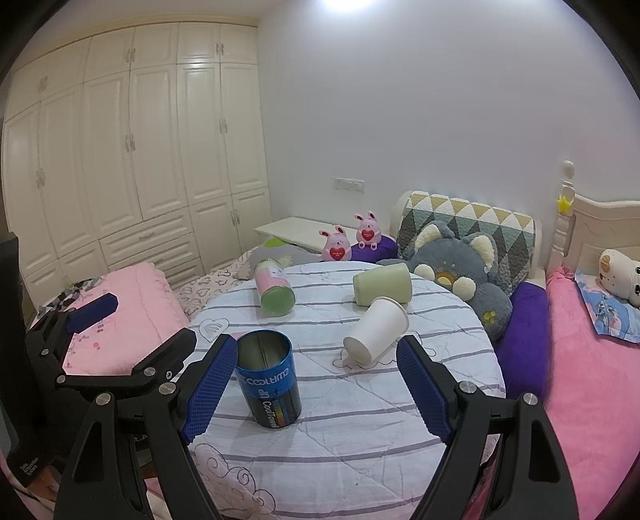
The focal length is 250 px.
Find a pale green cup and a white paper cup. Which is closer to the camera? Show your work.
Pale green cup: at (382, 283), depth ≈ 43.7 cm
White paper cup: at (376, 334), depth ≈ 32.5 cm
Depths: 32.5 < 43.7
Answer: white paper cup
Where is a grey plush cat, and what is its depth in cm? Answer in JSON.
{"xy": [460, 271], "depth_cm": 82.6}
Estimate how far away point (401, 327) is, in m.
0.344
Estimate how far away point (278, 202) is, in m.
2.150
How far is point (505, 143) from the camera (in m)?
0.754
